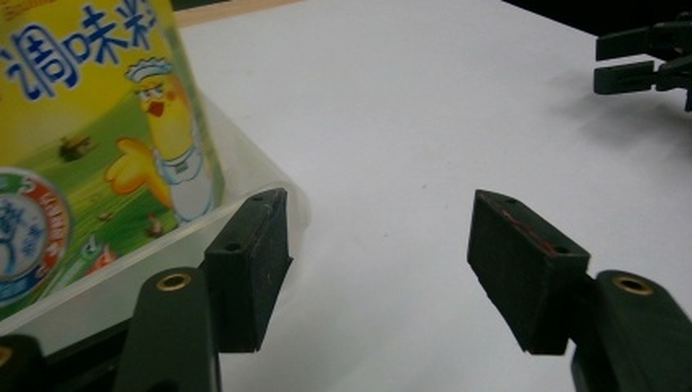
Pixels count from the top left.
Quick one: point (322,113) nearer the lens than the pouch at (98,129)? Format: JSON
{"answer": false}
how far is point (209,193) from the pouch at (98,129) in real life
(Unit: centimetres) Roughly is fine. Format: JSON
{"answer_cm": 6}
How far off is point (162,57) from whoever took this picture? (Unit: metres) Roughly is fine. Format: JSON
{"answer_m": 0.15}
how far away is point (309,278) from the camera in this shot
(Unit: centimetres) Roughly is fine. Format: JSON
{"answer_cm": 20}
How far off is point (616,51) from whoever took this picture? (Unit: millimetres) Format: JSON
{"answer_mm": 339}
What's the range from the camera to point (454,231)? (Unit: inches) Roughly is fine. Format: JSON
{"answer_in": 9}
